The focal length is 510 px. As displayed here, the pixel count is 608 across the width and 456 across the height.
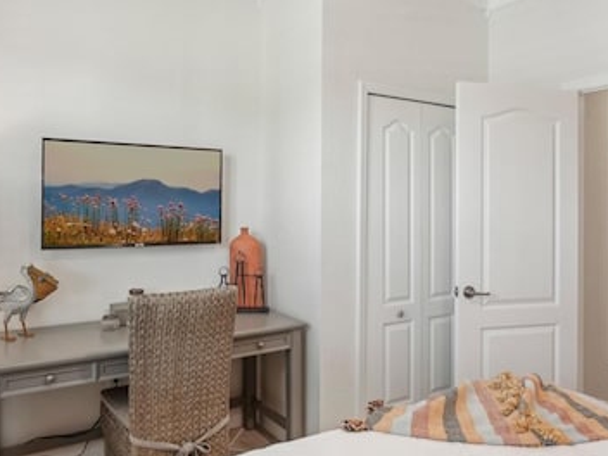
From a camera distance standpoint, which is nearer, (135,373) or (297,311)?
(135,373)

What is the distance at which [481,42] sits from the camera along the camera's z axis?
11.2 ft

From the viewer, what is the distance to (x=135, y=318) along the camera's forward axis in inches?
78.8

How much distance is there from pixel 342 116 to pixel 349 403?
63.9 inches

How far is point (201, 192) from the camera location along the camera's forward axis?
3097mm

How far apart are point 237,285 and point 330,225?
72cm

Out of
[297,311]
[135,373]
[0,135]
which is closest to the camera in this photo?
[135,373]

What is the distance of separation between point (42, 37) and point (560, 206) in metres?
3.06

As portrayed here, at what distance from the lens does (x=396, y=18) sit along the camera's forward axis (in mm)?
3022

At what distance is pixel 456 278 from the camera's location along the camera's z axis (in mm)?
2962

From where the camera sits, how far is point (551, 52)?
3113 mm

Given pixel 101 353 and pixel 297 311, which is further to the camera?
pixel 297 311

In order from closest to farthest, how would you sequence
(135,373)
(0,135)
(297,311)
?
(135,373) → (0,135) → (297,311)

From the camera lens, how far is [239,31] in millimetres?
3243

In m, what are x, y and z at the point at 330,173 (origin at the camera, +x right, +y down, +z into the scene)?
(0.15, -0.31, 2.83)

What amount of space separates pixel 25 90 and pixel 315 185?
1.62 m

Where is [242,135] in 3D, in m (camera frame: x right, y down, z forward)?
(-0.40, -0.61, 3.28)

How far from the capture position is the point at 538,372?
302cm

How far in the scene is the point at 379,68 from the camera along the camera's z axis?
2.96 metres

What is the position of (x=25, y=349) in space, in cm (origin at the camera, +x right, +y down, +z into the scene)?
(-126, 54, 230)

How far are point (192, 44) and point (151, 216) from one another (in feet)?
3.61

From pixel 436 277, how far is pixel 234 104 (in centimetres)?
169

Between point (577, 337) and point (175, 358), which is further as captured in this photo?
point (577, 337)
